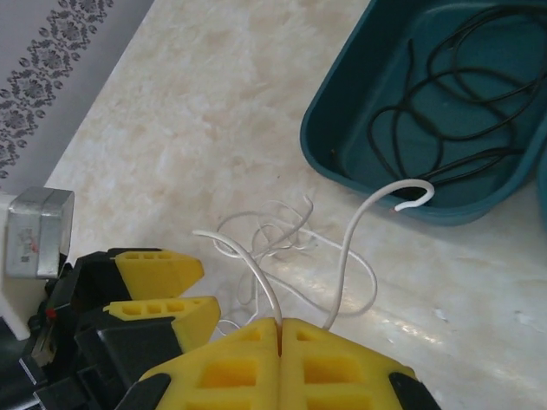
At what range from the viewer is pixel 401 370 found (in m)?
0.06

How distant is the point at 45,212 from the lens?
6.76 inches

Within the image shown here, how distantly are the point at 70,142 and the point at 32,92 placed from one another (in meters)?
0.10

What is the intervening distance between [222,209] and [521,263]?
275mm

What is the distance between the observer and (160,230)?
41.2 cm

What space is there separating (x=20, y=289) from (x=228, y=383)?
6.64 inches

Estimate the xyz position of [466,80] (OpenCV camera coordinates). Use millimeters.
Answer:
(172, -111, 301)

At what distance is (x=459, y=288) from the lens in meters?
0.25

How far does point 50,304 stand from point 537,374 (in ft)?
0.98

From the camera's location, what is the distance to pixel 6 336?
0.18m

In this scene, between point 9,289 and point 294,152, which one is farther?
point 294,152

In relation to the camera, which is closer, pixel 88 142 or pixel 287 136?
pixel 287 136

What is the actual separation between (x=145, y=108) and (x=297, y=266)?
0.36 m

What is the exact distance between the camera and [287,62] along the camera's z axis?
41.5 cm

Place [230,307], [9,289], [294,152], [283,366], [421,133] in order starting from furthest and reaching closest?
[294,152] → [230,307] → [421,133] → [9,289] → [283,366]

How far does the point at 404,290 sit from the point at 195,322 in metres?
0.17

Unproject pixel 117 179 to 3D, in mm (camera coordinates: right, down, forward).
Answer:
(-223, -36, 488)

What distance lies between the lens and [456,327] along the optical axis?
0.24 metres

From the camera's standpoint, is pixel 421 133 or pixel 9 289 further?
pixel 421 133

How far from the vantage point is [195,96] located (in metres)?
0.47

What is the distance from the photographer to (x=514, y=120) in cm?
26.9

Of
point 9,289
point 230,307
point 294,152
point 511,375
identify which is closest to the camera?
point 9,289

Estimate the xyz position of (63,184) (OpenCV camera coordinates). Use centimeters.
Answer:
(-33.9, -3.4, 54.9)
